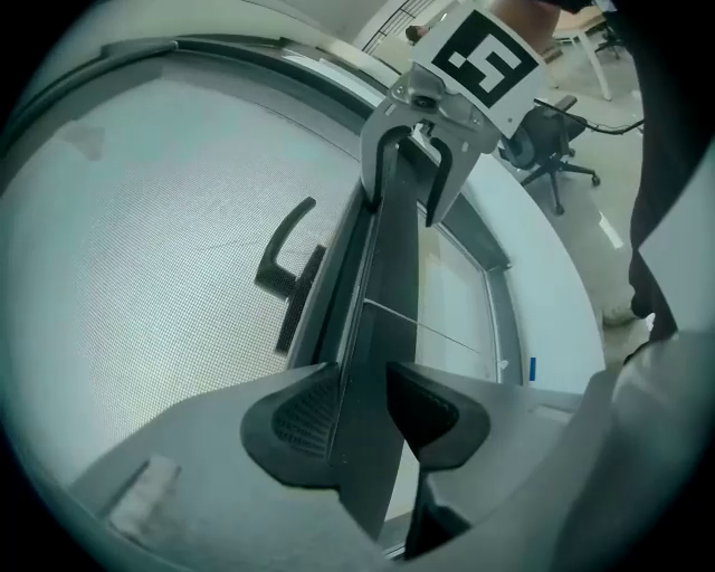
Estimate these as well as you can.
**Question:** What's the depth of the surface at (234,169) in this frame? Report lengths in centimetres. Round it. Reply in plain English.
**Answer:** Measured from the camera, the surface at (234,169) is 18 centimetres away.

**Question:** Not the pixel distance, the real one: how far is the surface at (470,169) from the surface at (512,247)? Report lengths in centimetres. Round it. Reply in plain English.
**Answer:** Straight-line distance, the surface at (470,169) to the surface at (512,247): 76 centimetres.

**Question:** How far does the surface at (213,181) lie from the point of view of this shot? Report lengths in centimetres. Round it. Reply in plain English.
**Answer:** From the lens, the surface at (213,181) is about 16 centimetres away.

**Question:** In terms of distance to the camera, which is greater: the surface at (247,167) or the surface at (507,364)? Reply in plain English.
**Answer:** Out of the surface at (247,167) and the surface at (507,364), the one further from the camera is the surface at (507,364).

**Question:** Between the surface at (507,364) and the surface at (213,181), what's the distance? Report lengths in centimetres. Round it. Reply in plain English.
**Answer:** As the crow flies, the surface at (507,364) to the surface at (213,181) is 88 centimetres.

**Question:** Please tell me the depth of the surface at (470,169) as seen from the camera. Report lengths in centimetres. Round it. Reply in plain English.
**Answer:** Along the camera's viewing axis, the surface at (470,169) is 12 centimetres out.

**Question:** How much distance separates the camera from the surface at (512,247)? Report lengths in centimetres. Round it. Reply in plain English.
**Answer:** The surface at (512,247) appears at a camera distance of 61 centimetres.

